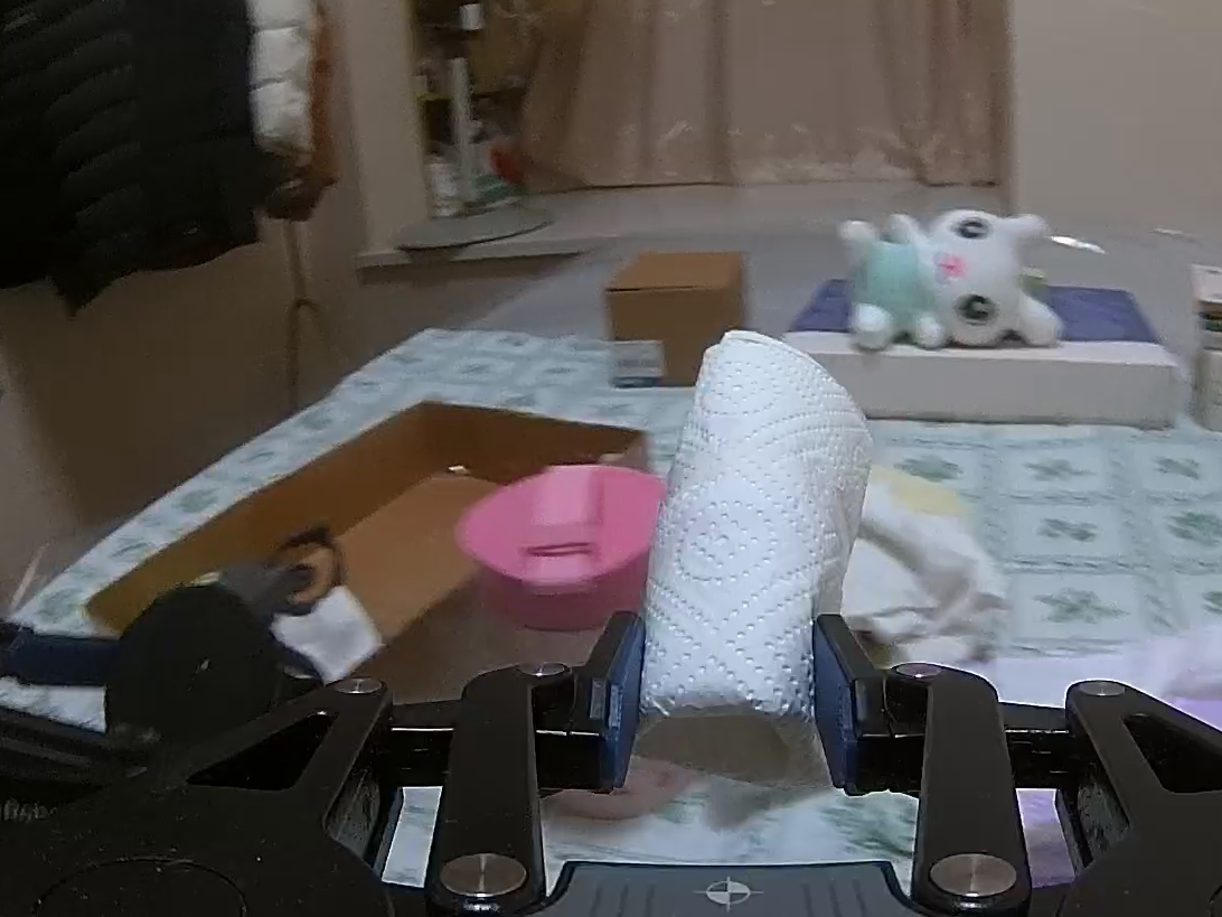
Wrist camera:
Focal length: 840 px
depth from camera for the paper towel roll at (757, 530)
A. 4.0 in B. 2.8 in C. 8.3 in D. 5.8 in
D
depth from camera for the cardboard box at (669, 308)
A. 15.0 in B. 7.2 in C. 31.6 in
C
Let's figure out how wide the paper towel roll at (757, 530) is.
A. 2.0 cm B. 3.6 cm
B
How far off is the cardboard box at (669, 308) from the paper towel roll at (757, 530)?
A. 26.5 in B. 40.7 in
A
